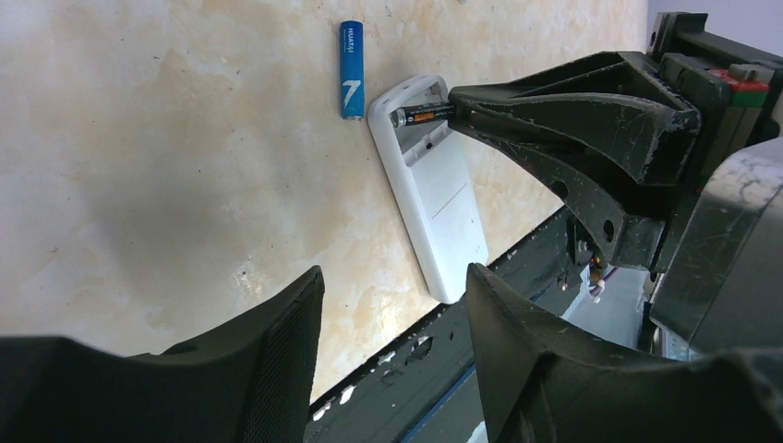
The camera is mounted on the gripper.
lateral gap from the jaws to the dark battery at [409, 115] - 0.5cm to the right
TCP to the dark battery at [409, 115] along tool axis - 8.5cm
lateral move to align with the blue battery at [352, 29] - 2.1cm to the left
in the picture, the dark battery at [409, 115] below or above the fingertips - above
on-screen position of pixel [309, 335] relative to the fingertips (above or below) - below
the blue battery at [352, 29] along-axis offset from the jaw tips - 9.8cm
